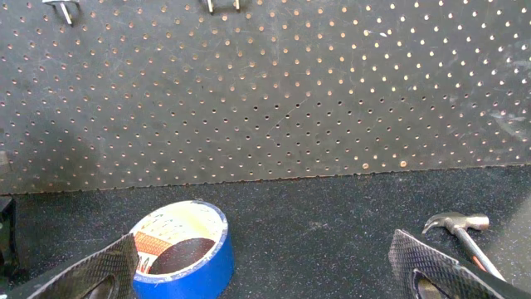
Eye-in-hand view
To line up with the gripper, the tape roll at <176, 262> should be shifted sideways, as seen in the image, to the right.
Along the image's vertical axis, the pegboard at <167, 94> is displaced from the hammer at <452, 220> in this direction: up.
For the pegboard at <167, 94> to get to the hammer at <452, 220>, it must be dragged across the image to the right.
Toward the tape roll at <176, 262>, the pegboard at <167, 94> must move in the image in this vertical direction: down.
